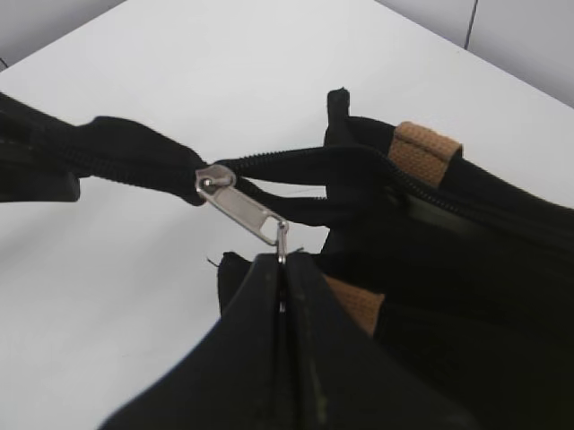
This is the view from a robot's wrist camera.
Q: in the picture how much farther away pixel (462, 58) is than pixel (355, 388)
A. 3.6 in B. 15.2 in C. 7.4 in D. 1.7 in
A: B. 15.2 in
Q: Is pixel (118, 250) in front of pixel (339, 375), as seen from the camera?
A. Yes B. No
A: B. No
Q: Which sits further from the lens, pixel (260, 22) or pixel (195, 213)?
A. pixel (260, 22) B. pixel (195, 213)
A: A. pixel (260, 22)
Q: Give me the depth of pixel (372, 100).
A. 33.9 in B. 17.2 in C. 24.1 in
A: B. 17.2 in
